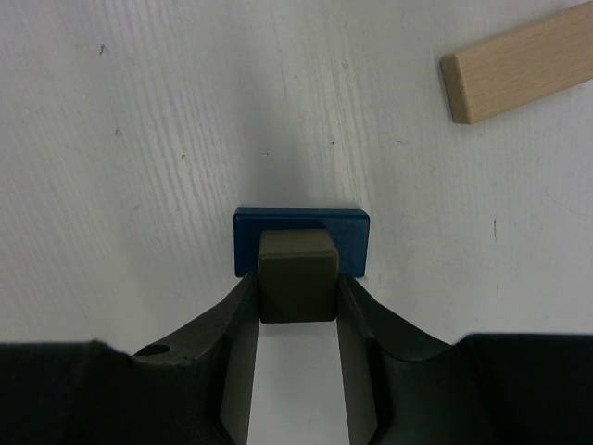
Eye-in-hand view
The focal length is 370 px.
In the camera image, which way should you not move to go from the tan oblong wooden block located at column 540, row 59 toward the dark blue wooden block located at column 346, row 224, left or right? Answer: right
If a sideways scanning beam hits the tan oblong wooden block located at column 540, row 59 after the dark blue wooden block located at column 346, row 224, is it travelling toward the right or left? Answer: right
